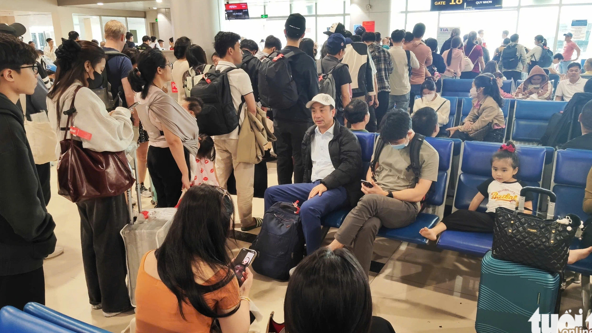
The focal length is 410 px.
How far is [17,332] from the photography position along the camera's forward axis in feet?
3.52

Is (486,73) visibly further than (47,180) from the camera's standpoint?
Yes

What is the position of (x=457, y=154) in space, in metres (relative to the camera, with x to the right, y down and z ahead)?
(1.24, -0.09, 3.12)

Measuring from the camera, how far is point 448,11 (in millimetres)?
14814

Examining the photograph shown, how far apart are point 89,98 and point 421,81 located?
525 cm

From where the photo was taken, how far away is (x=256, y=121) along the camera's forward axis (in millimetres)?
3630

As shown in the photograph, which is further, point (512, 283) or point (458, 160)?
point (458, 160)

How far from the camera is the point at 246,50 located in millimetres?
5283

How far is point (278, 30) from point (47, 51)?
392 inches

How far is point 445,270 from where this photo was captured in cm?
311

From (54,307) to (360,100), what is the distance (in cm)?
275

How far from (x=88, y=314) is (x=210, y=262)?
5.74ft

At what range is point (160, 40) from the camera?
13215 mm

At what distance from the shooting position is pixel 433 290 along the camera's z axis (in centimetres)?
286

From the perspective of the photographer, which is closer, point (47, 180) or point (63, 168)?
point (63, 168)

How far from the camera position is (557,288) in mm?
2063

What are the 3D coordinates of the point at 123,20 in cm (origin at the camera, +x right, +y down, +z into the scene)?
(-786, -663, 1902)

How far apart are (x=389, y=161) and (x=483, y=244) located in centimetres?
90

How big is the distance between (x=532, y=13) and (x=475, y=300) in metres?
14.4

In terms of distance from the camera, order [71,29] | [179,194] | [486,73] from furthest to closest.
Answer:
[71,29] → [486,73] → [179,194]

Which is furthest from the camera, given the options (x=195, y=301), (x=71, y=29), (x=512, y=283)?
(x=71, y=29)

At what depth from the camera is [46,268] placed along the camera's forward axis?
3.36m

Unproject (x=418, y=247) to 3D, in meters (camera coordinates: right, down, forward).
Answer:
(1.05, 0.69, 3.51)
